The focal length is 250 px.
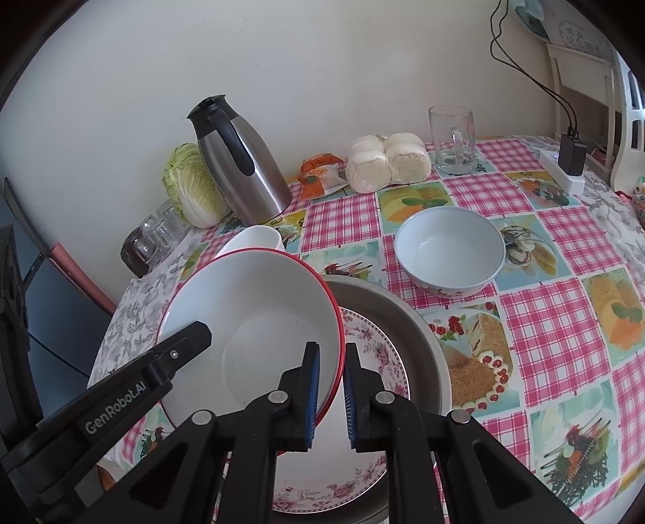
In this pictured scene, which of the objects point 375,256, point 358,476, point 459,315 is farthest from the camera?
point 375,256

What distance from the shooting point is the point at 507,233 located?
26.0 centimetres

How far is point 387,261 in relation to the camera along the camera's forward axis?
30.5 cm

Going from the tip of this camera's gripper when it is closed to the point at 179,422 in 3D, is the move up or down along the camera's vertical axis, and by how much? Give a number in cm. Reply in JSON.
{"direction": "down", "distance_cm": 4.1}

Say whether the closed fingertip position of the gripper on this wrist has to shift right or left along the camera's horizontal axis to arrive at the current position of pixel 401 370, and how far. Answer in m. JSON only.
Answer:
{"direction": "right", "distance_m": 0.052}

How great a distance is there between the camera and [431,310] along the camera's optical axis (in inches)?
9.58

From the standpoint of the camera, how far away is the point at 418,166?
0.358m

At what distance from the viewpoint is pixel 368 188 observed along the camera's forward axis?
15.71 inches

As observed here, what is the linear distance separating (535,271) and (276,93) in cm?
60.2

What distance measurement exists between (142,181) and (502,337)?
966 mm

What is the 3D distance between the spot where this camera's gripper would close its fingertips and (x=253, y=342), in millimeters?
66

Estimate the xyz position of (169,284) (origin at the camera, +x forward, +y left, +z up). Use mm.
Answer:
(482, 359, -2)

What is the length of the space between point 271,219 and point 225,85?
0.372 meters

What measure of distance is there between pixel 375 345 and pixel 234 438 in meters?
0.148

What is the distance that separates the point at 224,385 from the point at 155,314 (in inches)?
15.67

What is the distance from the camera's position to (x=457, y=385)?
187 mm

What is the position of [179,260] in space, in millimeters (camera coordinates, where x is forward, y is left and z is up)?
(536, 368, 59)

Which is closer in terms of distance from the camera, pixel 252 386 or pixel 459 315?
pixel 252 386

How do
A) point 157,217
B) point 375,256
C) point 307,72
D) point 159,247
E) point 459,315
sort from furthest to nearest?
1. point 157,217
2. point 159,247
3. point 307,72
4. point 375,256
5. point 459,315

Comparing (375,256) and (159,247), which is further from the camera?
(159,247)

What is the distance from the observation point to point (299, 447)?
0.213ft

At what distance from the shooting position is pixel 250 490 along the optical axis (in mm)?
40

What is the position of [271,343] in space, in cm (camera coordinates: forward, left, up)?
(16.5, 3.9, -4.1)

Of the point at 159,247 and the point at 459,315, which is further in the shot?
the point at 159,247

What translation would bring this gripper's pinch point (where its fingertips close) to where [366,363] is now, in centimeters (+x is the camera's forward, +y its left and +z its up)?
(7.0, -3.2, -3.0)

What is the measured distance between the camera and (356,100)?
450 millimetres

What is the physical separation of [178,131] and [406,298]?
0.695 metres
